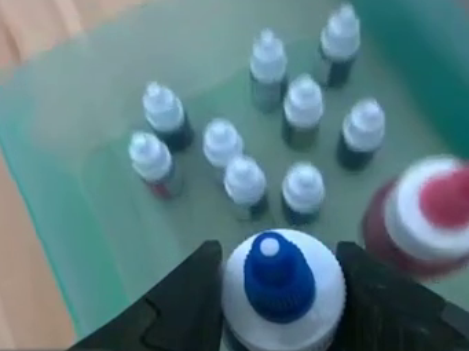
Input: Someone meant to say 'the right one' of the bottle near (x=431, y=216) and the blue cap near (x=278, y=274), as the camera sees them, but said 'the left one' by mistake. Which did they intend, the bottle near (x=431, y=216) or the blue cap near (x=278, y=274)?
Output: the bottle
Input: Does nudging the blue cap near (x=278, y=274) on its left side, as the camera sees it, move it closer or farther, relative to the bottle near (x=431, y=216)?
Output: closer
